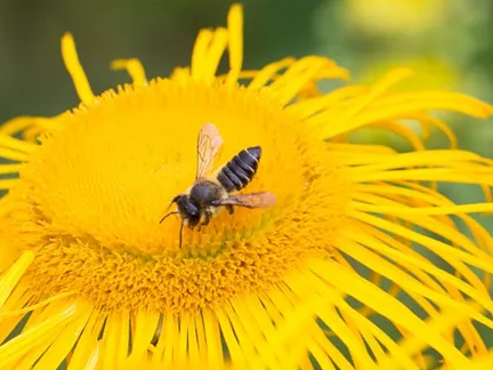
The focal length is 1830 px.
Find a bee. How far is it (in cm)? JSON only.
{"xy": [219, 185], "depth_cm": 19.2}
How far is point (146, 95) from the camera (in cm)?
20.5
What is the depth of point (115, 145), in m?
0.197
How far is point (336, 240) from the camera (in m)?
0.190
